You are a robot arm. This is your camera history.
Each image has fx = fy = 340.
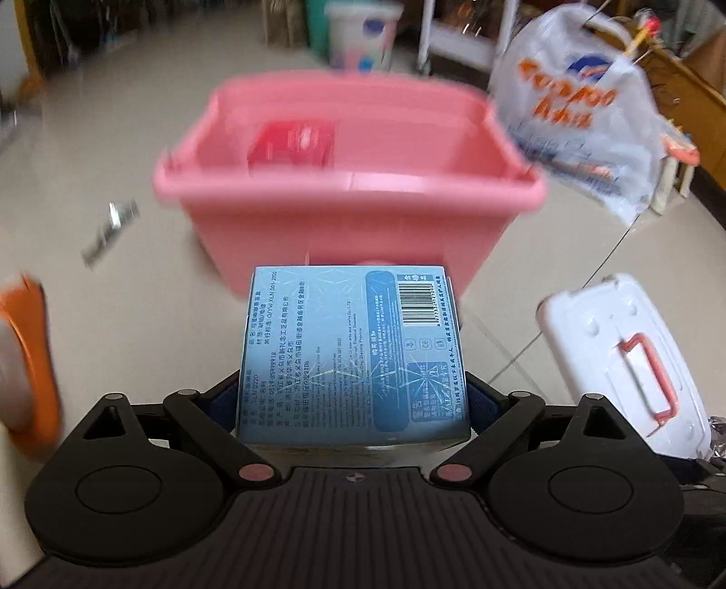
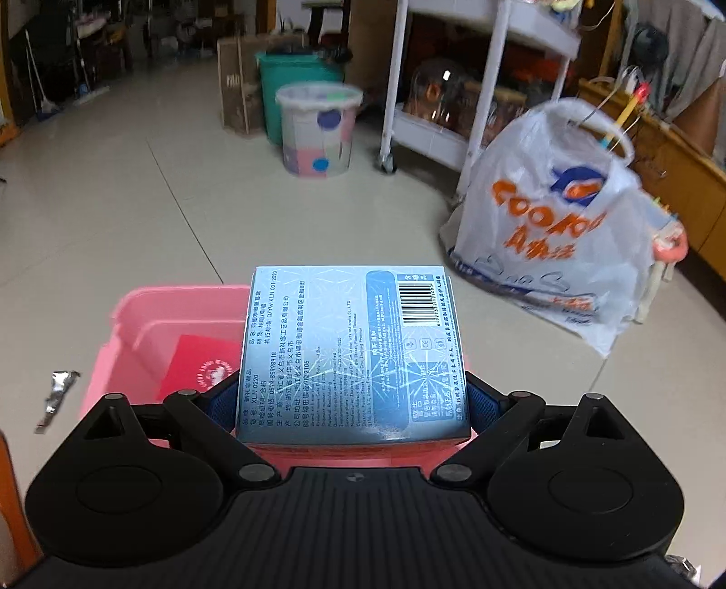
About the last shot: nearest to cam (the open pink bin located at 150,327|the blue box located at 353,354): the blue box
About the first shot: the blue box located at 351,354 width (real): 8.3 centimetres
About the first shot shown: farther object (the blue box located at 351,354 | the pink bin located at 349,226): the pink bin
